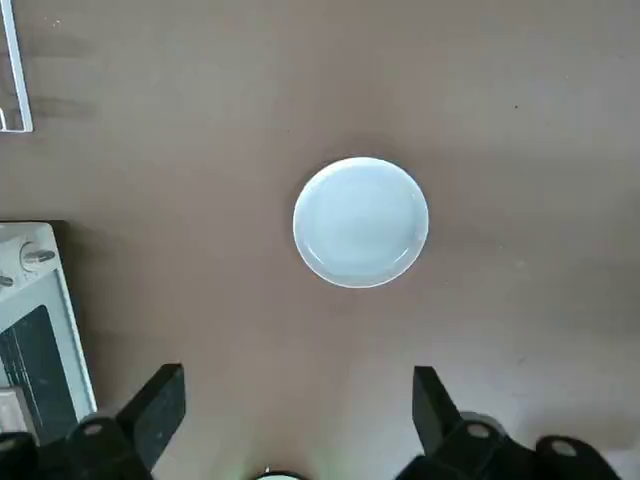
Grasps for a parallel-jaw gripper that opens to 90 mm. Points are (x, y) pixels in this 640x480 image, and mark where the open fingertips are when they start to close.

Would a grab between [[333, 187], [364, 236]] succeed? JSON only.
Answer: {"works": false, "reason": "too_narrow"}

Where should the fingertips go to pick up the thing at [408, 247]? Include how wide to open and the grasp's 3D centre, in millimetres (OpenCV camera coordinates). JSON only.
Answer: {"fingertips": [[345, 214], [370, 153]], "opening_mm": 90, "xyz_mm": [49, -84, 533]}

